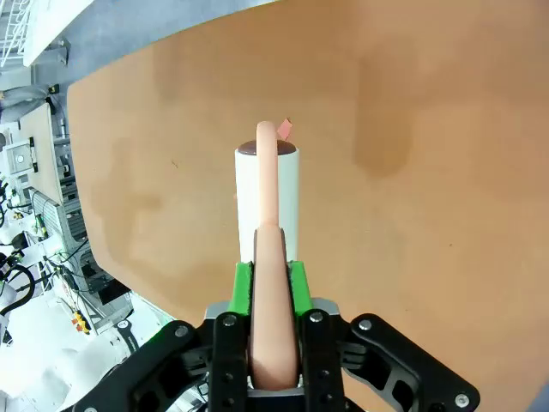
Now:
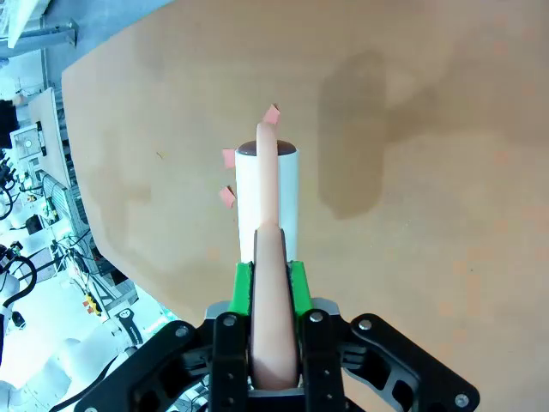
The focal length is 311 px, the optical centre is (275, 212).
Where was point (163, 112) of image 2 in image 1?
[179, 126]
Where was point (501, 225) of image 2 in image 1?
[472, 208]
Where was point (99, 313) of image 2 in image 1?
[88, 332]
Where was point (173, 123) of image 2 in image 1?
[189, 136]
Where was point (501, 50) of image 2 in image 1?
[467, 74]
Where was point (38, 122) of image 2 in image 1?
[30, 138]
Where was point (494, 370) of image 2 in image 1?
[480, 336]
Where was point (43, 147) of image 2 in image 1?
[35, 163]
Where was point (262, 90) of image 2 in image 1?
[276, 108]
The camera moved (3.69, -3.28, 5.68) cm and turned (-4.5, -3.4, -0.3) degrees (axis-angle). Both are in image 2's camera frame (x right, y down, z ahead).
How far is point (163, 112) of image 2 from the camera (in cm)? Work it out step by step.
Match in image 1: (179, 126)
Lens distortion: too large to triangulate
Depth ~ 42.8 cm
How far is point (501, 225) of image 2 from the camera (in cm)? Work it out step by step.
Match in image 1: (472, 208)
Lens distortion: too large to triangulate
Depth ~ 19.0 cm
